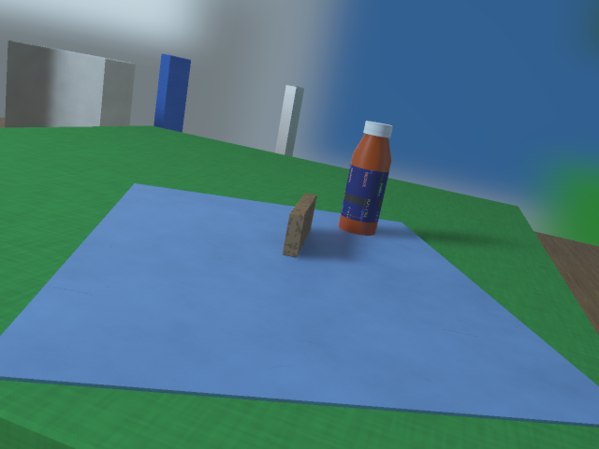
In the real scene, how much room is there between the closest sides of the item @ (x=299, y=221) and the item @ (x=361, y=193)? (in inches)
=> 1.8 inches.
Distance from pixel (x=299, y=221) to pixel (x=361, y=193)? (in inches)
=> 5.5 inches.
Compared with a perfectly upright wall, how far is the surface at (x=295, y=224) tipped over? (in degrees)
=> 0 degrees.
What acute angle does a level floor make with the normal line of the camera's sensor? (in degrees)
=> 14 degrees.
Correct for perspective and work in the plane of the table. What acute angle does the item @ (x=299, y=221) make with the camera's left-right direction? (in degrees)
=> 82 degrees.
